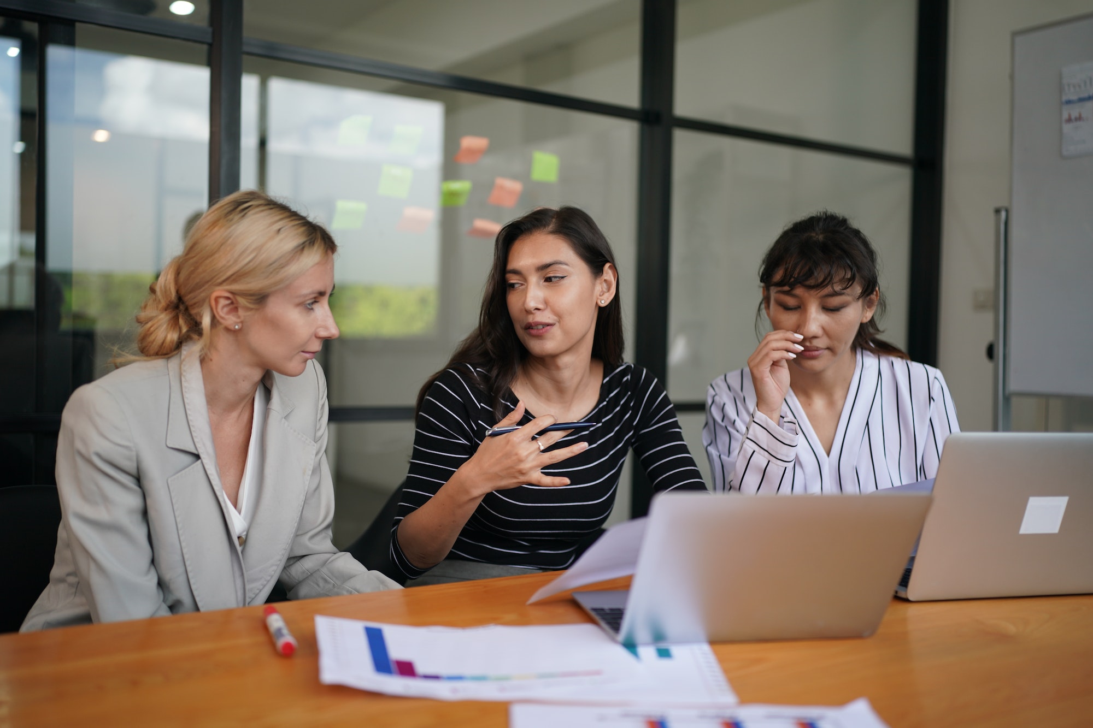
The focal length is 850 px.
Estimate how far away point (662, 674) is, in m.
0.895
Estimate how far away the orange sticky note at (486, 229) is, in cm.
301.0
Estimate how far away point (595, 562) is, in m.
1.004
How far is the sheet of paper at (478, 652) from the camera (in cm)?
92.6
